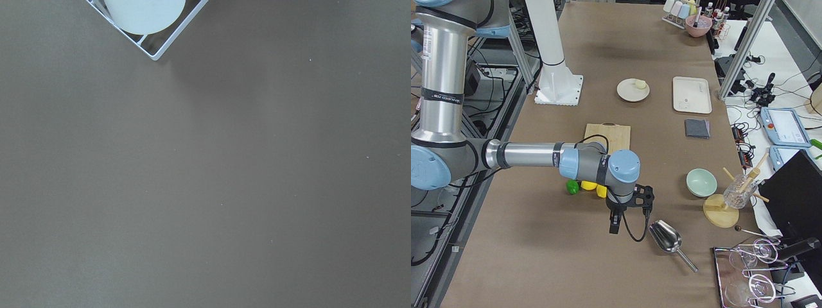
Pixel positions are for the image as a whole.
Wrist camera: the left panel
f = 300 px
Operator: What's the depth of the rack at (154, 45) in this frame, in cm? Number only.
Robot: 36.4
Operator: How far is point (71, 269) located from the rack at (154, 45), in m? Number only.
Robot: 0.296
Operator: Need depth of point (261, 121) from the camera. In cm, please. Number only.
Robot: 35.9
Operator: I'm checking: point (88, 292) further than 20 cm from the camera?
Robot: yes
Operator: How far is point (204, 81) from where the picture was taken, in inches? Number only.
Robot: 14.3
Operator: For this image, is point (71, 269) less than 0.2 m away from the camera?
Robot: no
